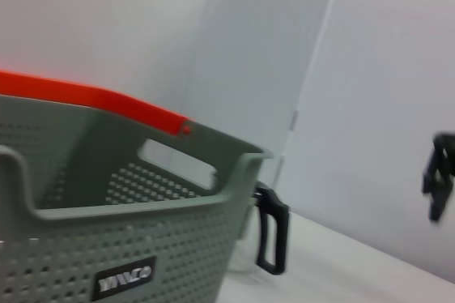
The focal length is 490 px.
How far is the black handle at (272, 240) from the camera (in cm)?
64.0
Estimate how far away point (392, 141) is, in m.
0.93
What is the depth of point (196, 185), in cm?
53.0
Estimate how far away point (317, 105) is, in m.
1.01
